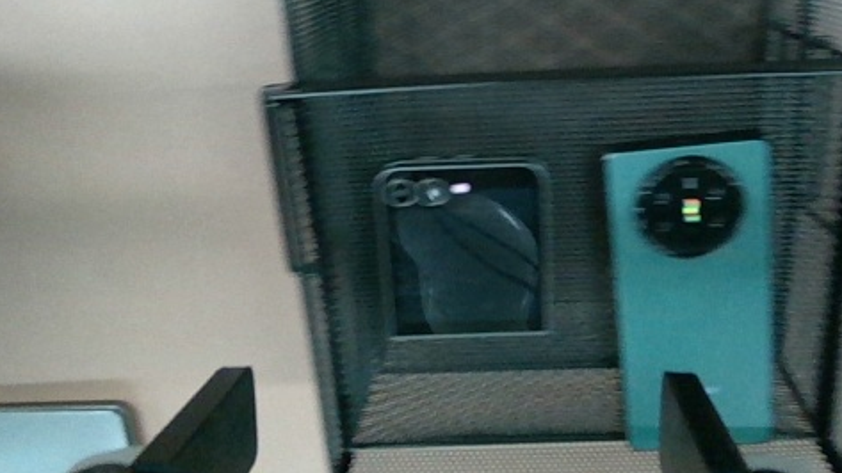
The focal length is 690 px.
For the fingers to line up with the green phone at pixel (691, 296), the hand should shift nine centimetres to the right.
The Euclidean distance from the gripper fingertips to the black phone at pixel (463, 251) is fourteen centimetres.
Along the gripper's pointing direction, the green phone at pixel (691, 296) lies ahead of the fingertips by thirteen centimetres.
